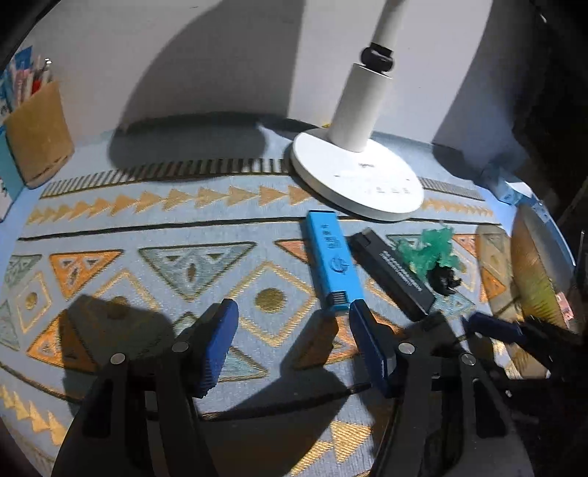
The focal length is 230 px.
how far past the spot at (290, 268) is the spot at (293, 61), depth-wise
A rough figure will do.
About 0.05 m
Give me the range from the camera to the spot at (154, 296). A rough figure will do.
About 0.12 m
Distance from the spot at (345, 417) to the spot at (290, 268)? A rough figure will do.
About 0.10 m
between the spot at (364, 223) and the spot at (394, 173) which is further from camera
The spot at (394, 173)
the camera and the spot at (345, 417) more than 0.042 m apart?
Yes
